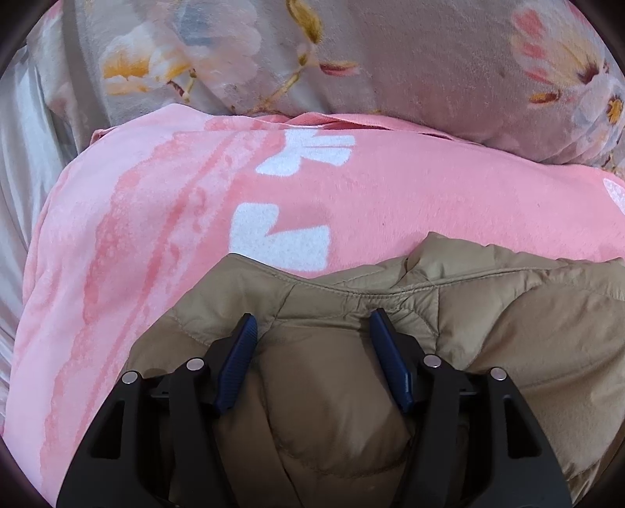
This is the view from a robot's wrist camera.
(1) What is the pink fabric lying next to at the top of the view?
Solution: It is next to a greyish fabric with a floral print.
(2) Estimate depth: pixel (x=434, y=122). Use metres. Answer in a sentence.
Solution: I'd estimate 0.254 m.
(3) How far does the camera sit from the pink blanket at (x=156, y=235)? Use metres. Answer in a sentence.
Solution: Its depth is about 0.178 m.
(4) distance from camera to the tan quilted puffer jacket at (x=352, y=352)? Use metres. Tell me briefly.
Solution: 0.100 m, roughly.
(5) Along the optical axis, what's the offset from pixel (x=413, y=267) to pixel (x=280, y=149)? Use metres. Answer in a sentence.
Solution: It's 0.119 m deeper.
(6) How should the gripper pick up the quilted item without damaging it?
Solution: Pinch a fold of the fabric gently and lift slowly so the stitching doesn't tear.
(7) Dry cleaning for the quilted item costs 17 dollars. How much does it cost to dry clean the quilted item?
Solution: 17 dollars
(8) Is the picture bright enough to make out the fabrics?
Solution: Yes, it's well lit
